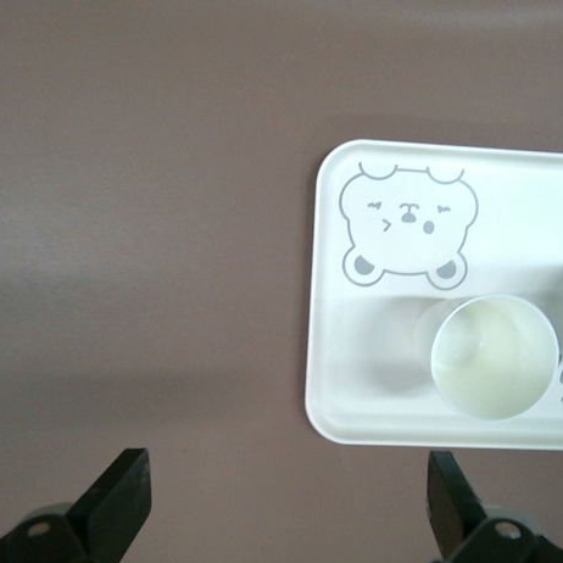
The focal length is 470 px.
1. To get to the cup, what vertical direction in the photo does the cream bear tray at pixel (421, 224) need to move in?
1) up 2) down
2
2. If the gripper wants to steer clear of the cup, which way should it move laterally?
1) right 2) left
2
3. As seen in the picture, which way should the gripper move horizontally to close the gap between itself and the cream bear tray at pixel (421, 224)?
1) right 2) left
1
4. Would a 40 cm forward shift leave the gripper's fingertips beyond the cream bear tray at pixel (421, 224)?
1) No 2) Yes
2
